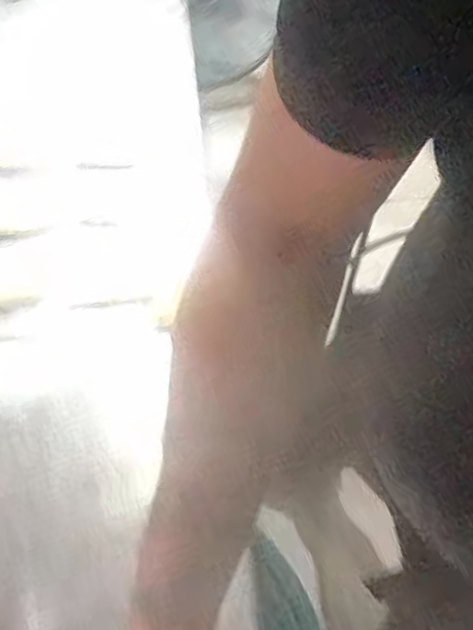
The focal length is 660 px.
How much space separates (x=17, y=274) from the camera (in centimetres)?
63.4

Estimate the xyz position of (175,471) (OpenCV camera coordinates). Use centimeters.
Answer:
(-3.3, 8.4, 37.3)

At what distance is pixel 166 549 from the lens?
14.39 inches

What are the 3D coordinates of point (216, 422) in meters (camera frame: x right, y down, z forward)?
(-0.011, 0.059, 0.380)

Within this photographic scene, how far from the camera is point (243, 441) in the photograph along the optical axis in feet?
1.27

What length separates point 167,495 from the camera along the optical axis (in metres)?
0.37

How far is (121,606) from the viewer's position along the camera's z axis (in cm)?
49.3

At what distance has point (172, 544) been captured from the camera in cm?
36.7

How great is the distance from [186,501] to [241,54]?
1615 mm

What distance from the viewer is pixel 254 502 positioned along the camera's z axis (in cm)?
40.2

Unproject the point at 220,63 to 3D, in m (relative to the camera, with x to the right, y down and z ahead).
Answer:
(-0.045, -0.695, 1.758)

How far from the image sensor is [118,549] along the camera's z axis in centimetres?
50.8

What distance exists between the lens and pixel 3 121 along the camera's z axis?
889mm

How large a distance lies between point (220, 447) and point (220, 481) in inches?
0.75

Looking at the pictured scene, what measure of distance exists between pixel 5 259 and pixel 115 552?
0.965 feet
